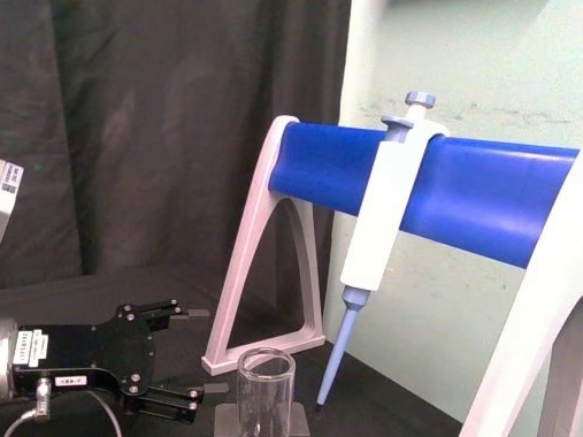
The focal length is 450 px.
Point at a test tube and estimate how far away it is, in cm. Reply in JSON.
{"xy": [265, 368], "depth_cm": 14.7}
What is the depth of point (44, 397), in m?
0.299
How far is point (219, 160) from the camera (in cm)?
78.4
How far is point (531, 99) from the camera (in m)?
0.592
